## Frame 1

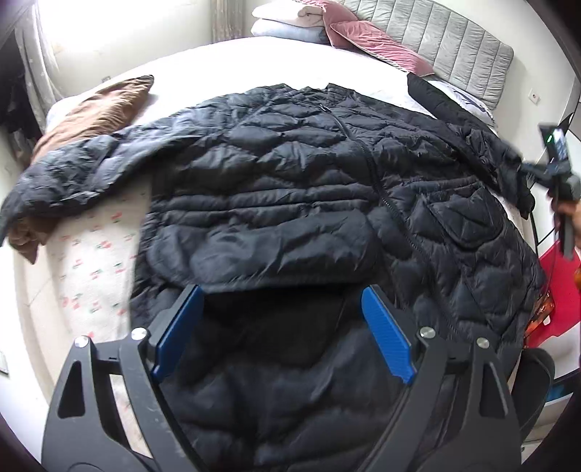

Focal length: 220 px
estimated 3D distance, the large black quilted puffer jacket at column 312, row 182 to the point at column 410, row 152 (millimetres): 179
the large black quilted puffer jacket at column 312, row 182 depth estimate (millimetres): 252
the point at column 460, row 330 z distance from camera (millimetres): 161
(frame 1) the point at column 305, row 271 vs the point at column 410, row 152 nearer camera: point at column 305, row 271
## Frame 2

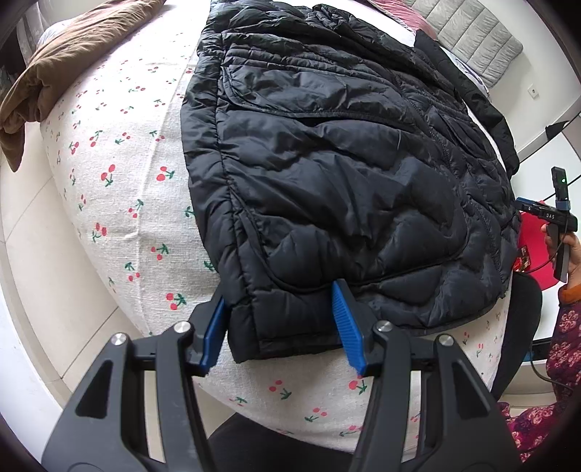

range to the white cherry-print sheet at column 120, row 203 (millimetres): 128
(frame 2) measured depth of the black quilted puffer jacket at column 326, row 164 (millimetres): 145
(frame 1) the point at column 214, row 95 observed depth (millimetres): 463
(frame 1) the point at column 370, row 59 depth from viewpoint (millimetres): 974
